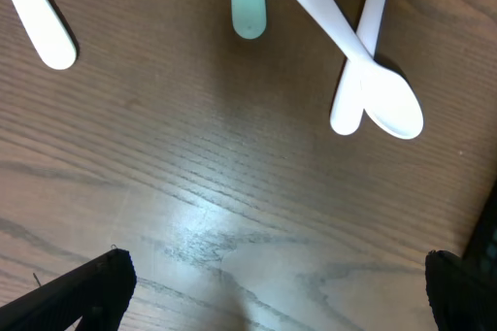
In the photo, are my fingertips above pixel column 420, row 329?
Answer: Yes
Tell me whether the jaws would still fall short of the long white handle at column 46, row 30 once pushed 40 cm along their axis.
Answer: No
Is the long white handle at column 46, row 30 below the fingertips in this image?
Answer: No
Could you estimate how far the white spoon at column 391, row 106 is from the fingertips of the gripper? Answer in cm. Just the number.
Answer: 16.1
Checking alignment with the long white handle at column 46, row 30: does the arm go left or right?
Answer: left
